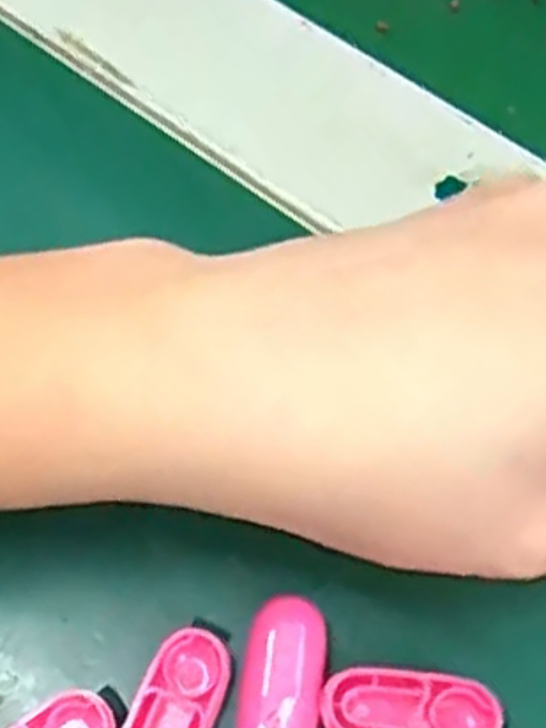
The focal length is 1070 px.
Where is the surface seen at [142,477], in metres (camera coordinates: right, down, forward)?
(-0.022, 0.019, 0.175)

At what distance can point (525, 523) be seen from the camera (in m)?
0.188

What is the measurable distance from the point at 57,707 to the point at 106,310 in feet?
0.280

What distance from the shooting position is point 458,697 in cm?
21.6

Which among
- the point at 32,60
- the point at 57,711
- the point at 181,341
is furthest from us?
the point at 32,60

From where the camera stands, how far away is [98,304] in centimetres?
18.0

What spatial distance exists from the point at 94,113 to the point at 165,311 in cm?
13.4

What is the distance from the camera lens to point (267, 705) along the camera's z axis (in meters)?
0.211

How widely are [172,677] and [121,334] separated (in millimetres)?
82

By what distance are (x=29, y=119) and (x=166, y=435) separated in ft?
0.511

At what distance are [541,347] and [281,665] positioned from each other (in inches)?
3.37

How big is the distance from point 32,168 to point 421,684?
0.174 meters

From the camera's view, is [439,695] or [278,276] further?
[439,695]

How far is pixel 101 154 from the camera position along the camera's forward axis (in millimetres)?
301

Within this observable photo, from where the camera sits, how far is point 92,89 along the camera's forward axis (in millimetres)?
293

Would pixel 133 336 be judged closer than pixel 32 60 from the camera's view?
Yes

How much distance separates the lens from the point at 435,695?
0.705 feet

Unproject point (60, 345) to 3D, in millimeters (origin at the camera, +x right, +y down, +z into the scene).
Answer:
(-35, -3, 175)

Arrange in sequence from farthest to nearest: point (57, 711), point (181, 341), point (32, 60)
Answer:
point (32, 60) → point (57, 711) → point (181, 341)

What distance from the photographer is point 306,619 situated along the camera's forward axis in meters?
0.219

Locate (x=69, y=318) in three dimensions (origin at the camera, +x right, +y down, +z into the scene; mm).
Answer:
(-34, -8, 178)

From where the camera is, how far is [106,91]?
28.2cm

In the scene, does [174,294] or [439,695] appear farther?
[439,695]
